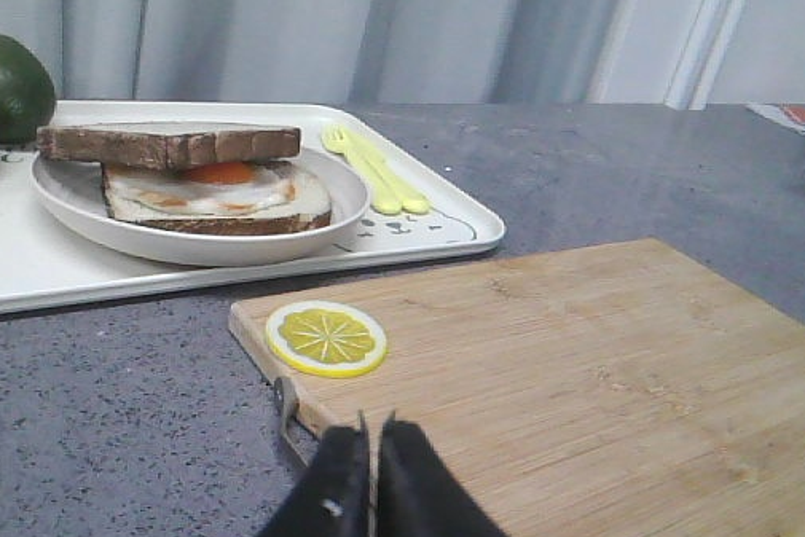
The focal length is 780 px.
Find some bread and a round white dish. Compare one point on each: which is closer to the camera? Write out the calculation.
Bread: at (158, 145), depth ≈ 40.6 cm
Round white dish: at (67, 185), depth ≈ 46.1 cm
Depths: 40.6 < 46.1
Answer: bread
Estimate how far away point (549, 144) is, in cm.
76.7
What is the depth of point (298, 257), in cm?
43.8
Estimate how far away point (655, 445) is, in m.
0.346
